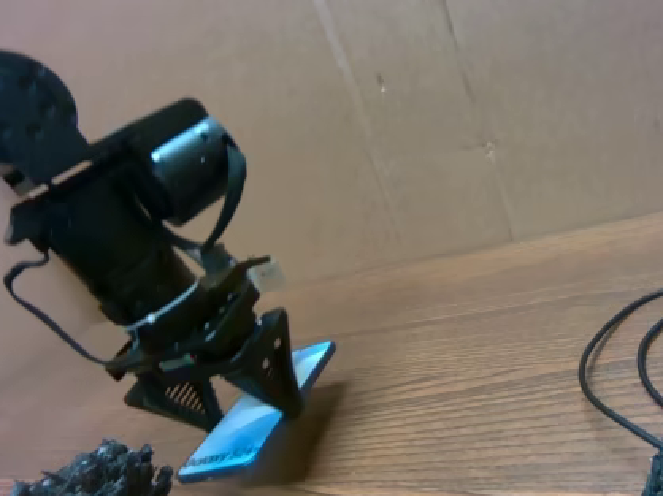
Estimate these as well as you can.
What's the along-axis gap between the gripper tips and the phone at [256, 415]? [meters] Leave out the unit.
0.237
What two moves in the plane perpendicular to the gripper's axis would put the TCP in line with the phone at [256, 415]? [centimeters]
11.1 left, 18.0 down
